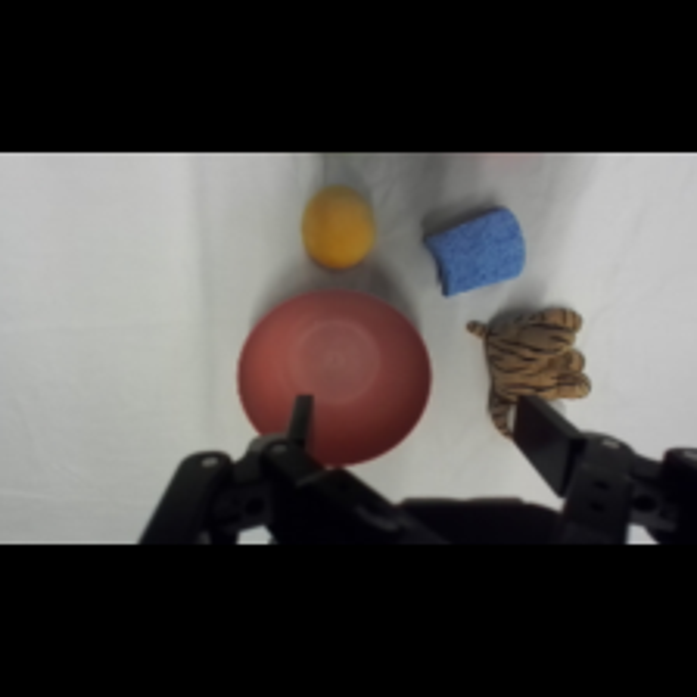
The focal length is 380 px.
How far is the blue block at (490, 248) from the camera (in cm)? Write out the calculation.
True size ≈ 7.1 cm
Opposite edges: (441, 266), (520, 238)
Size in pixels = √((520 − 441)² + (266 − 238)²) = 84 px
Distance = focal length × true size / size in pixels = 380 × 7.1 / 84 = 32.1 cm
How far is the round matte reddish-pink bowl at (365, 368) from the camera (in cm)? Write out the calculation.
True size ≈ 17.7 cm
Opposite edges: (252, 332), (419, 416)
Size in pixels = √((419 − 252)² + (416 − 332)²) = 187 px
Distance = focal length × true size / size in pixels = 380 × 17.7 / 187 = 36.0 cm
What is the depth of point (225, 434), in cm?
42.5
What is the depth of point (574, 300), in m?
0.383
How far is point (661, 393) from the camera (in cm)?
41.9
